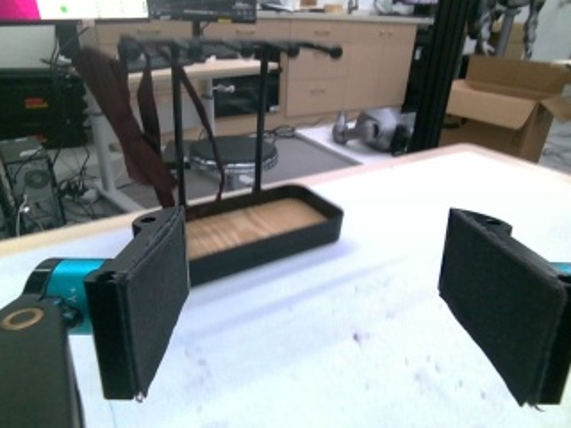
which is nearer, the spot at pixel 488,136 or the spot at pixel 2,270
spot at pixel 2,270

What's the distance to the spot at pixel 2,82 from the camera position (meters)?
2.23

Which is closer to where the photo was taken from, the spot at pixel 127,182 or the spot at pixel 263,355?
spot at pixel 263,355

So is the spot at pixel 102,175 further from the camera than 3.7 metres, would you say? Answer yes or no.
no

distance from the spot at pixel 102,175 to the spot at pixel 263,355 (meters)?
1.78

is the spot at pixel 22,154 closer than 0.9 metres to the camera
Answer yes or no.
no

